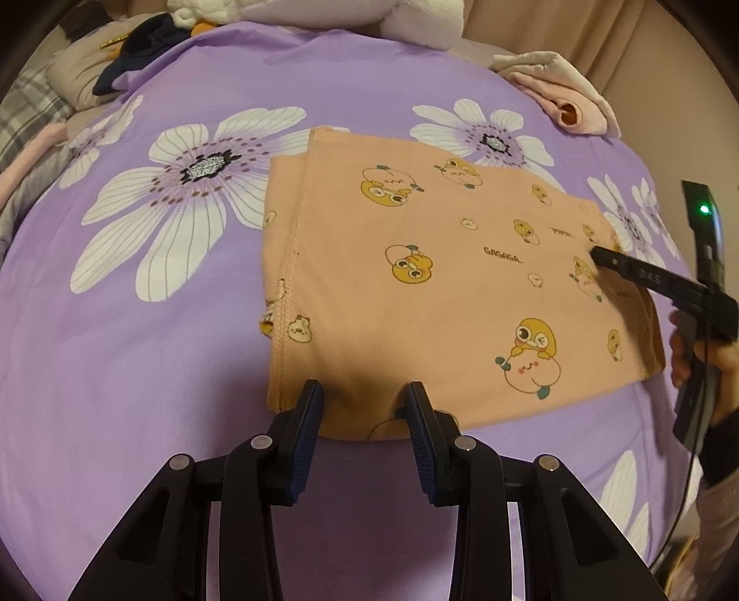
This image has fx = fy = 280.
viewer distance to point (x=518, y=528)	10.1 cm
point (x=557, y=421) camera distance	13.2 cm
depth of point (x=441, y=288)	14.8 cm
farther from viewpoint point (x=333, y=188) vs point (x=507, y=481)	Point (x=333, y=188)
point (x=382, y=225) distance from viewpoint	16.5 cm
